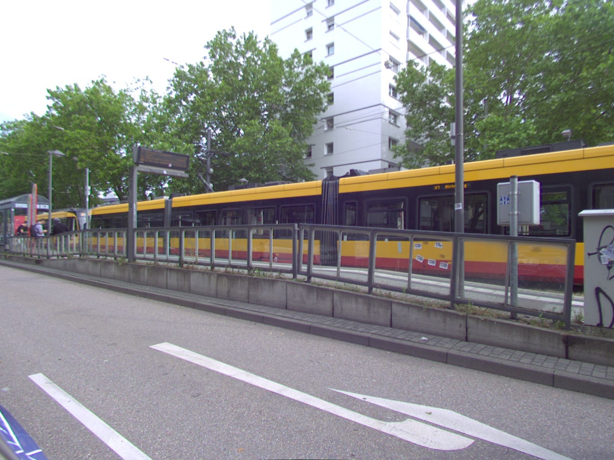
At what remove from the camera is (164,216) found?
20.9m

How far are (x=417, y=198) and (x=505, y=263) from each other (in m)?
2.91

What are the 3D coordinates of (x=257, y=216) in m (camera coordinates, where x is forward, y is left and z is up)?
(19.19, 2.46, 0.65)

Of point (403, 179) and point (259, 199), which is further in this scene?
point (259, 199)

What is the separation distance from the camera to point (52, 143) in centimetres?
4172

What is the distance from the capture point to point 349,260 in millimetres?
12715

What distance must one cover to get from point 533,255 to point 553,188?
1599 millimetres

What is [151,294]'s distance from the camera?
28.2ft

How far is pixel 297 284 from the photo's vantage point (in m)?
6.31

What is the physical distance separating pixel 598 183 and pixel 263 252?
432 inches

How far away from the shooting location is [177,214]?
20.3 meters

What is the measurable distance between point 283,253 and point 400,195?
527 cm

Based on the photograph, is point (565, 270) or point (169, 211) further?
point (169, 211)

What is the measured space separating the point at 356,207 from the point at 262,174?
26759 mm

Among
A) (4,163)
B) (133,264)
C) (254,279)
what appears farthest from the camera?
(4,163)

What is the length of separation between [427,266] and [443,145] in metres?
24.3

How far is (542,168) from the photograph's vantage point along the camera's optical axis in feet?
30.1

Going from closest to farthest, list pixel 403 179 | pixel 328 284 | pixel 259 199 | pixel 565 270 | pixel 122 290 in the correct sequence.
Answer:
pixel 328 284 < pixel 565 270 < pixel 122 290 < pixel 403 179 < pixel 259 199

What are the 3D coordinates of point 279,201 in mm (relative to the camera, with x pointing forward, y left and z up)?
(15121, 1089, 1104)

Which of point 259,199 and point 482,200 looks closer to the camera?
point 482,200

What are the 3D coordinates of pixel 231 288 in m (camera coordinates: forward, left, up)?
(7.41, 1.45, -1.09)

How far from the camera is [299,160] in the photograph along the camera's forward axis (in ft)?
127

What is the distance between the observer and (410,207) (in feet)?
37.1
